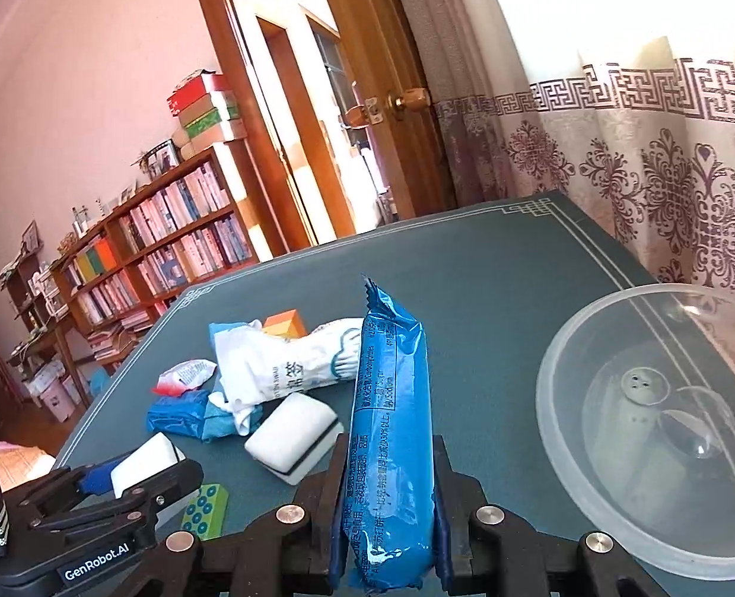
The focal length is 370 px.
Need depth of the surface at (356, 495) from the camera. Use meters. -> 0.079
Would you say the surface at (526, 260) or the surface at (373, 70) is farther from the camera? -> surface at (373, 70)
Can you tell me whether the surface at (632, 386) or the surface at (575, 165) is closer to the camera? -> surface at (632, 386)
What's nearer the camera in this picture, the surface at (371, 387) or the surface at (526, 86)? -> surface at (371, 387)
